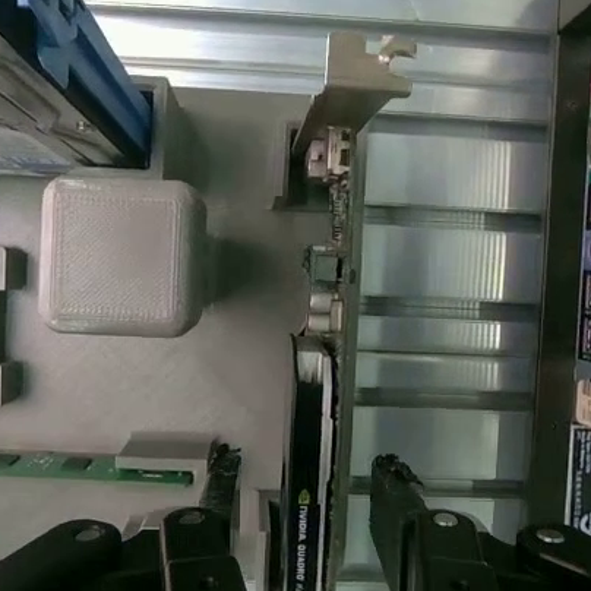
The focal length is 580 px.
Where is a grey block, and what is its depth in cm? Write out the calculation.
Position in the image: (123, 252)
Endpoints: (39, 252), (203, 259)
Size in the image = √((203 - 39)² + (259 - 252)²) = 164 px
Physical size ≈ 2.9 cm
Distance = focal length · physical size / size in the image = 580 · 2.9 / 164 = 10.3 cm
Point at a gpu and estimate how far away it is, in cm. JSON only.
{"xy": [329, 306], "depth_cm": 17.6}
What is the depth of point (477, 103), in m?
0.250
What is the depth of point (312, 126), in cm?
16.2
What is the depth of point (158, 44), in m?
0.246
